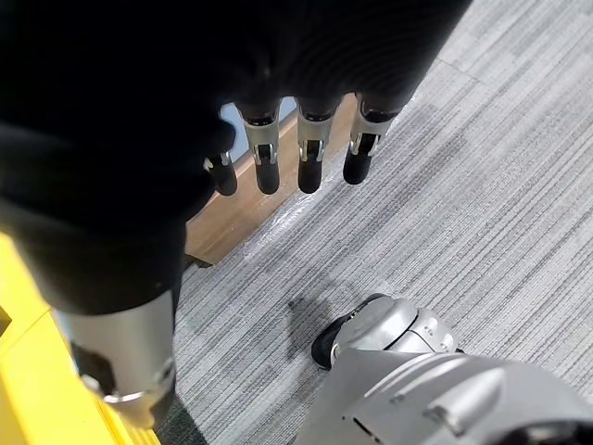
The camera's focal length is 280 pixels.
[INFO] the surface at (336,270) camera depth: 55.1 cm.
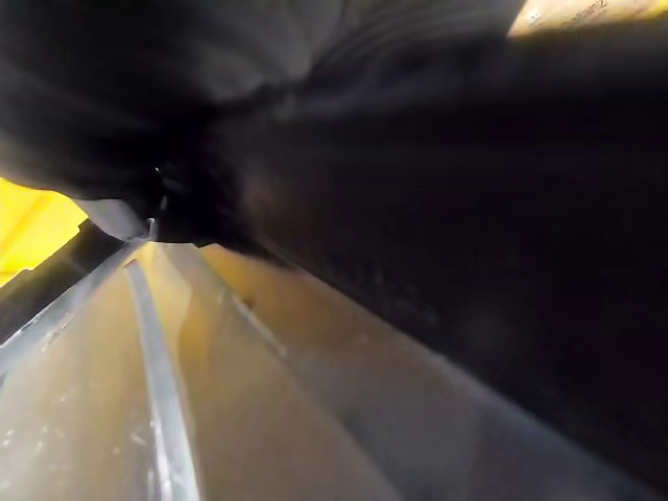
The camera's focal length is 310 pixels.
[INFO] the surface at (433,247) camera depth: 6.0 cm.
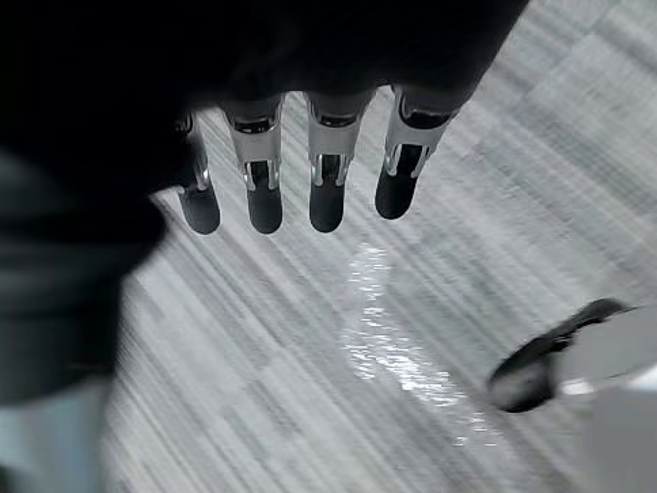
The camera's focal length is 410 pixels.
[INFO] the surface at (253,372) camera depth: 60.6 cm.
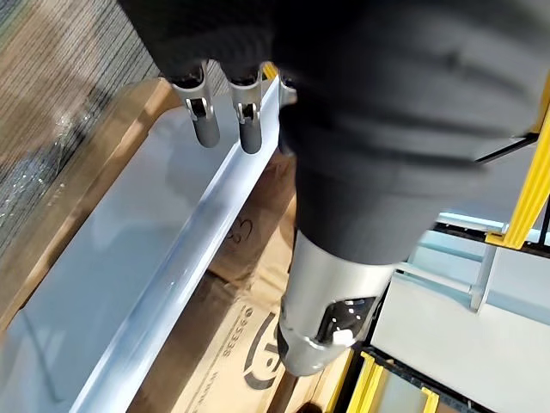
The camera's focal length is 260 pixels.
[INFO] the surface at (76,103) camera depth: 45.7 cm.
